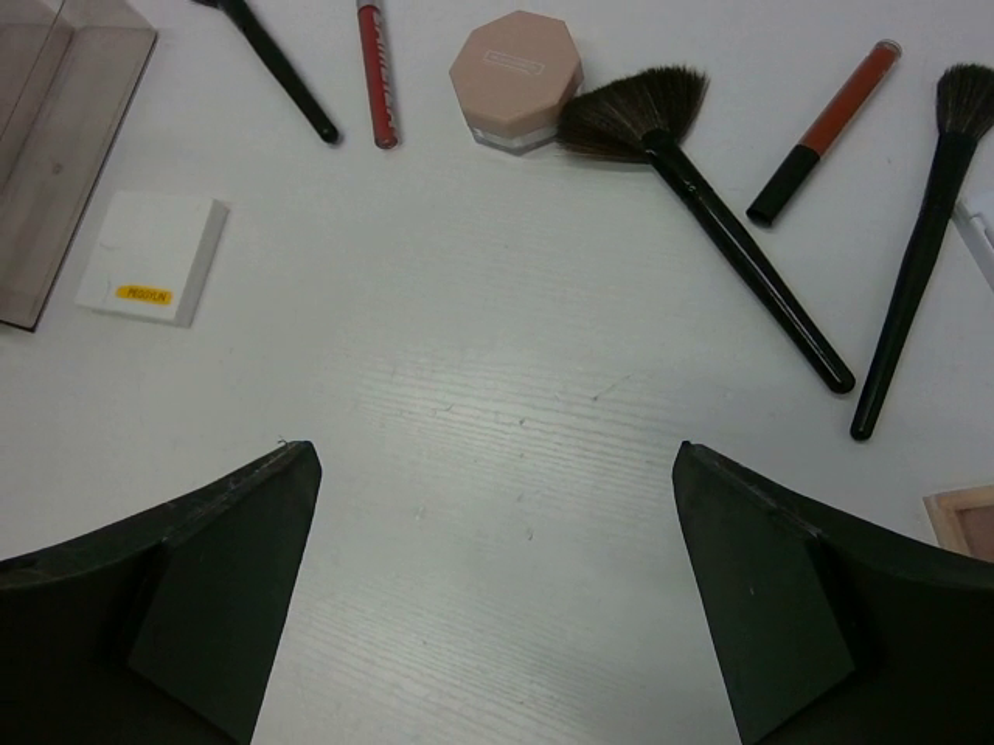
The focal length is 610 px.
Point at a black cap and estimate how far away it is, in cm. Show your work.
Position in the image: (799, 163)
Edge pixels: (755, 222), (810, 149)
Apparent span = √((810 − 755)² + (222 − 149)²) = 91 px
Real span ≈ 4.0 cm
Distance from the camera = focal length × real span / apparent span = 610 × 4.0 / 91 = 26.8 cm
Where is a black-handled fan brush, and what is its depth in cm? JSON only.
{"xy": [632, 120], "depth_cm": 29.5}
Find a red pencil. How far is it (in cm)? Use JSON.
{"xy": [384, 128], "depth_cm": 33.5}
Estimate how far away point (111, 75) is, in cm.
41.3
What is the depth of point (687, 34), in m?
0.314
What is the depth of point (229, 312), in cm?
34.1
